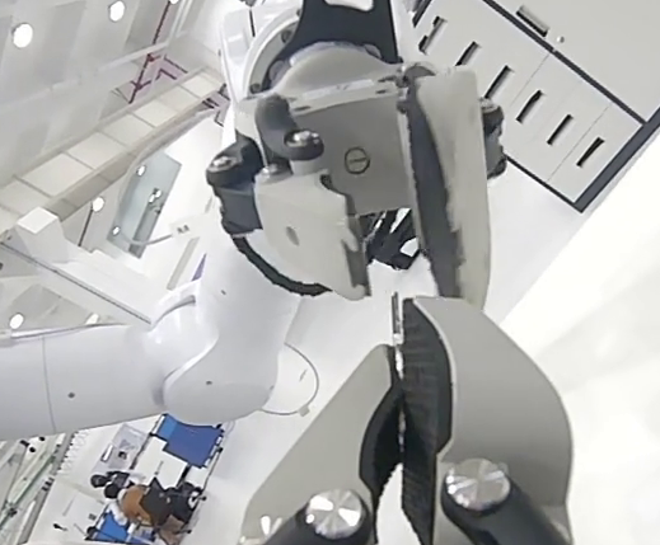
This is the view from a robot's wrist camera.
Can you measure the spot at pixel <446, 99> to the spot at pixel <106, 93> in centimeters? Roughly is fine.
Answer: Roughly 678cm.
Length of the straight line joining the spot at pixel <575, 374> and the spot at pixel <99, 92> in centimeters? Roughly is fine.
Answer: Roughly 661cm.
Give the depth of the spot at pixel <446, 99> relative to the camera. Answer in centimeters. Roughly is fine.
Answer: Roughly 19cm.
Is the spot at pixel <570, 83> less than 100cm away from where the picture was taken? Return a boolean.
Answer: False
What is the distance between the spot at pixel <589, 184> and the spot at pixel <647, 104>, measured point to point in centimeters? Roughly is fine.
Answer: Roughly 32cm.
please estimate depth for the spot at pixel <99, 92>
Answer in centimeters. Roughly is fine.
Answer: Roughly 629cm.
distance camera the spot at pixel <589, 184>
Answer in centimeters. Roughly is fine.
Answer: Roughly 217cm.
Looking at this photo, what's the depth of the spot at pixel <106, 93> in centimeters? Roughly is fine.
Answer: Roughly 634cm.
